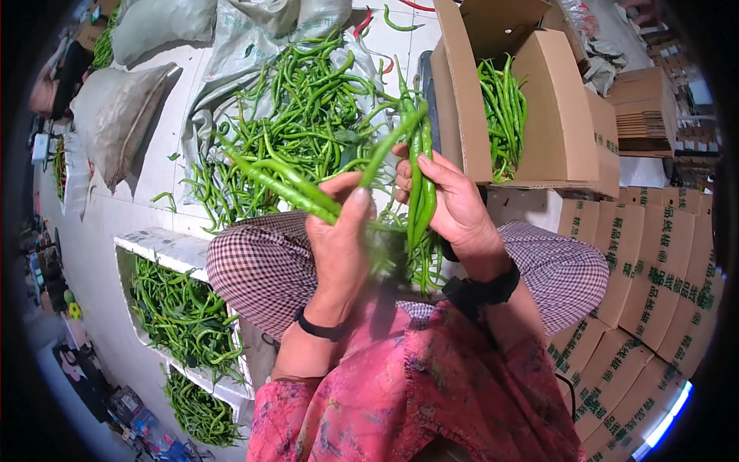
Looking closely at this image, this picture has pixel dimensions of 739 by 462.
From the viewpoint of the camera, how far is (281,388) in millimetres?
241

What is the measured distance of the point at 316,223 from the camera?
0.250 meters

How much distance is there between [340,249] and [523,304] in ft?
0.816

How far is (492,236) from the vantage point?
0.255 meters

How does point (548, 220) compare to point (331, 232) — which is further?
point (548, 220)

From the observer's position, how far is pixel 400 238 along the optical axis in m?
0.689

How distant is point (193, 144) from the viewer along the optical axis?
59.6 centimetres

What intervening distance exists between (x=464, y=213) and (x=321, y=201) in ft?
0.508

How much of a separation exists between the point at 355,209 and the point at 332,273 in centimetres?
7.2

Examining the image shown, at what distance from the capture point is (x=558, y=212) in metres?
0.675

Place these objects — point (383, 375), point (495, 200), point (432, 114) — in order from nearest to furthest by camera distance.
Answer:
point (383, 375) < point (432, 114) < point (495, 200)

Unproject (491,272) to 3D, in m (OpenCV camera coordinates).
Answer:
(0.150, 0.069, 0.264)

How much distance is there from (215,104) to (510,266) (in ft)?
2.935

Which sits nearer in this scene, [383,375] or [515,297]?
[383,375]

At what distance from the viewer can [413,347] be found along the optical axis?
10.20 inches

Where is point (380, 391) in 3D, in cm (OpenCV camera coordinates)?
(1.0, 19.1, 20.9)

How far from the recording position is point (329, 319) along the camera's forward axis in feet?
0.883

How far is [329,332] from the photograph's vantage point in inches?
11.08

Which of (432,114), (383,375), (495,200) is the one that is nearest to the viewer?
(383,375)

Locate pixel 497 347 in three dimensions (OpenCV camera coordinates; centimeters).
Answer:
(20.7, 21.1, 30.3)

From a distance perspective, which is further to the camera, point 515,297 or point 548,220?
point 548,220

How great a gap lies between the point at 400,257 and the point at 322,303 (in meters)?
0.459

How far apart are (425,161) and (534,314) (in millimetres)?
258
